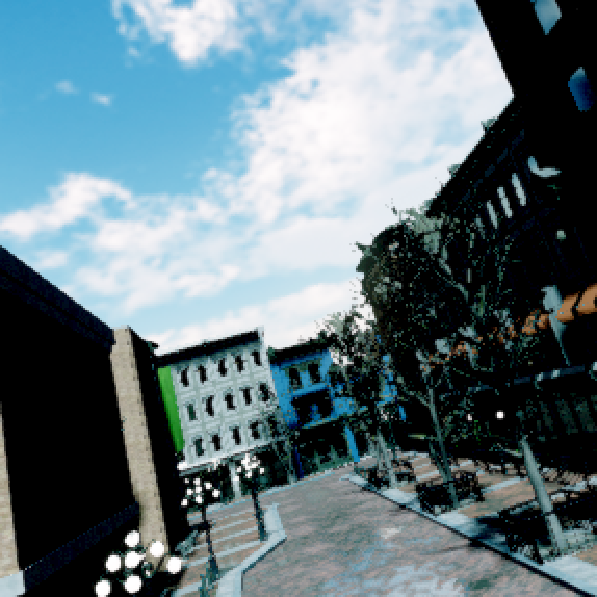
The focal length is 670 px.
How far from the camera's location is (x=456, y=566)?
19865 millimetres

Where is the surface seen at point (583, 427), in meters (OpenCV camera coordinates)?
(11.33, 4.80, 26.96)

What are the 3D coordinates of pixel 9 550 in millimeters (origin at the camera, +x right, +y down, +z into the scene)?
(-5675, 4778, 14719)

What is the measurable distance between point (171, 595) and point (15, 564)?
46.9 feet

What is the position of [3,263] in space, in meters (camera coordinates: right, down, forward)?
(-6.90, -1.00, 16.19)

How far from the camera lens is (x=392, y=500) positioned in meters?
34.2

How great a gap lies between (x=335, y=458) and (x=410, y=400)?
113 ft

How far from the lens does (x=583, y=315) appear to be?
2222 centimetres

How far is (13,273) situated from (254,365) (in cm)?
4678

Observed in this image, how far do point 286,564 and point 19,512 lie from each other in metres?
14.5

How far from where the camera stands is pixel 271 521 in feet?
131

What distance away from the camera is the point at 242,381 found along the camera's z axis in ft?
206

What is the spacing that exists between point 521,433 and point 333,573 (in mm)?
8853

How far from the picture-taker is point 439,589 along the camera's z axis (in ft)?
60.1

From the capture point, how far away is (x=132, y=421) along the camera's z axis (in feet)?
118

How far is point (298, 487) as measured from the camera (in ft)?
183

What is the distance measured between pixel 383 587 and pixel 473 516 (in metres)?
6.03

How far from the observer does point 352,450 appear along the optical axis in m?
61.6
